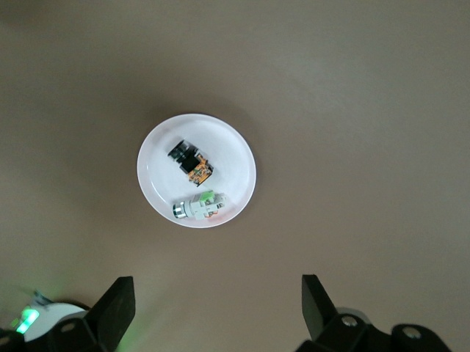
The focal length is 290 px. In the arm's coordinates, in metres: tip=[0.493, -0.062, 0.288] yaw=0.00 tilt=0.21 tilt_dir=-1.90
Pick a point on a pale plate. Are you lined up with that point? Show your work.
Pale plate: at (165, 186)
Spot straight below the gripper: (240, 158)
Gap right in the image ≈ -0.121 m
Gap up in the image ≈ -0.047 m
Image right, in the arm's axes = (cos(yaw), sin(yaw)) = (cos(0.00), sin(0.00)) = (1.000, 0.000)
Image up, in the arm's axes = (-sin(yaw), cos(yaw)) = (0.000, 1.000)
Move = gap right · image right + gap up · image up = -0.121 · (1.000, 0.000) + (-0.047) · (0.000, 1.000) = (-0.121, -0.047) m
Target = tip + move = (0.493, -0.062) + (-0.121, -0.047) = (0.372, -0.109) m
Length of the move = √((-0.121)² + (-0.047)²) = 0.130 m
Lined up (within 0.02 m)? 0.130 ≥ 0.02, so no
